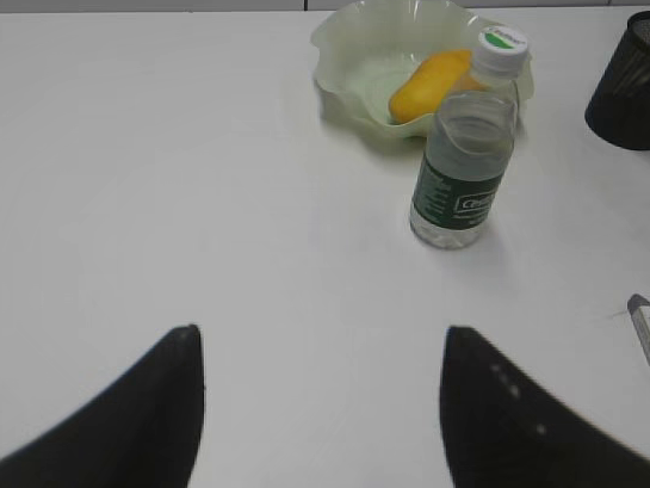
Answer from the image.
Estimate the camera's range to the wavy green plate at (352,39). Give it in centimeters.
About 59 cm.
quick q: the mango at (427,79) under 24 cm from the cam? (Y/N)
N.
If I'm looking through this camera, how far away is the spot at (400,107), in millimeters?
About 524 mm.
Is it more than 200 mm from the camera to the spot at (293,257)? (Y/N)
Y.
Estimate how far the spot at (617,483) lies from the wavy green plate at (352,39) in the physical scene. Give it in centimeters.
About 58 cm.
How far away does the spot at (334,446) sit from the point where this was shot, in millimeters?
About 356 mm.
